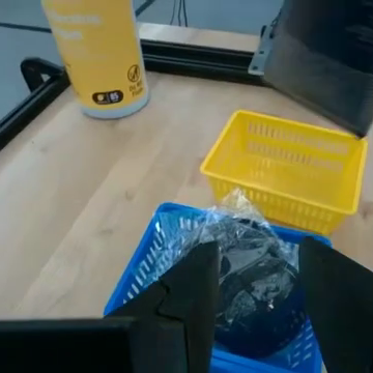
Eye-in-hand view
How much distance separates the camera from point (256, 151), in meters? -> 0.403 meters
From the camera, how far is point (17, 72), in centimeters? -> 242.0 centimeters
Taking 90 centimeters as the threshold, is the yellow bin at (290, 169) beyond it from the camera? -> no
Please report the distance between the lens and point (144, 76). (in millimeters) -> 493 millimeters
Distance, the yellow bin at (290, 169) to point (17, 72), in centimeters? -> 250.9 centimeters
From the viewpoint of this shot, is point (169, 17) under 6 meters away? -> yes
